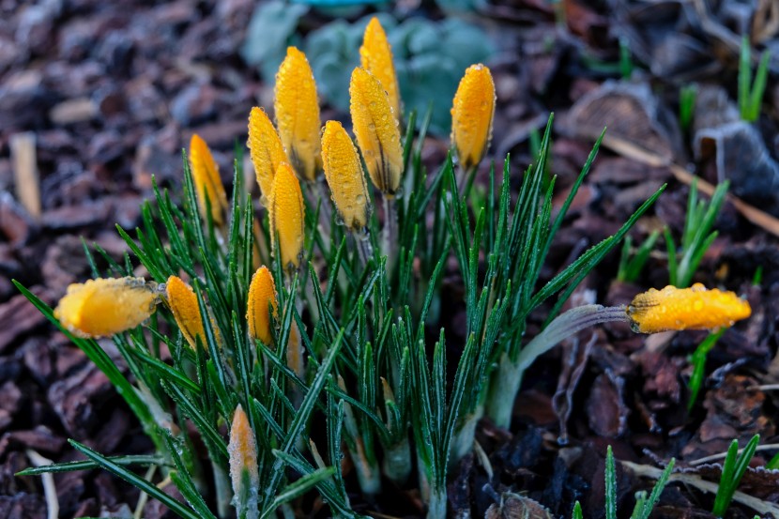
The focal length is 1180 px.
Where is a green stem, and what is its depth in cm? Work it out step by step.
Location: (540, 347)
Endpoints: (487, 404), (622, 306)
Apparent size = sqrt((622 - 487)^2 + (404 - 306)^2) = 167 px
Actual size: about 4.6 cm
Distance from the camera = focal length * actual size / apparent size = 1180 * 4.6 / 167 = 32.5 cm
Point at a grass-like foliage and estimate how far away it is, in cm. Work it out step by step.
Location: (694, 235)
Endpoints: (673, 284), (725, 180)
Apparent size = sqrt((725 - 673)^2 + (284 - 180)^2) = 116 px
Actual size: about 3.7 cm
Distance from the camera = focal length * actual size / apparent size = 1180 * 3.7 / 116 = 37.6 cm
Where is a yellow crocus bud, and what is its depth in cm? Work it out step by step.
Location: (298, 114)
Endpoints: (290, 47), (306, 179)
Apparent size = sqrt((306 - 290)^2 + (179 - 47)^2) = 133 px
Actual size: about 3.5 cm
Distance from the camera = focal length * actual size / apparent size = 1180 * 3.5 / 133 = 31.1 cm
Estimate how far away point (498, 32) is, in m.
0.562
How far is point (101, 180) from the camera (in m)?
0.483
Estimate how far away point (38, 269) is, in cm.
43.1
